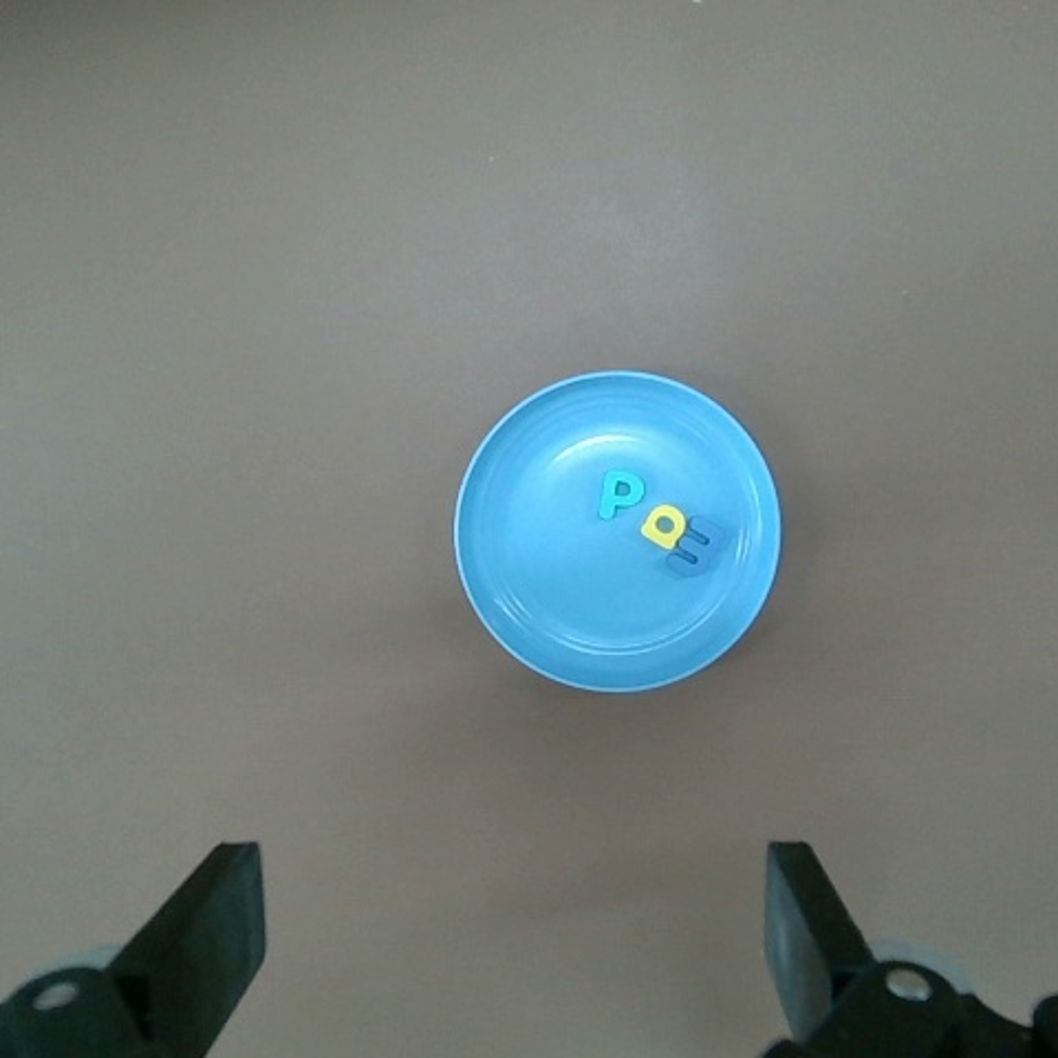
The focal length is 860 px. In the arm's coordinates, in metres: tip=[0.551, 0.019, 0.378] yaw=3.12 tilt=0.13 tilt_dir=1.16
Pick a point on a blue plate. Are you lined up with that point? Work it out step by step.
Blue plate: pixel (616, 505)
Where the gripper would land: (583, 513)
Offset right in the image ≈ 0.021 m
Offset up in the image ≈ 0.005 m
Image right, in the arm's axes = (cos(yaw), sin(yaw)) = (cos(3.12), sin(3.12)) = (-1.000, 0.022)
Image up, in the arm's axes = (-sin(yaw), cos(yaw)) = (-0.022, -1.000)
Move = offset right × image right + offset up × image up = 0.021 × (-1.000, 0.022) + 0.005 × (-0.022, -1.000) = (-0.021, -0.005) m
New position = tip + move = (0.551, 0.019) + (-0.021, -0.005) = (0.530, 0.014) m
Length of the move = √((-0.021)² + (-0.005)²) = 0.022 m
Lined up (within 0.02 m)? 0.022 ≥ 0.02, so no
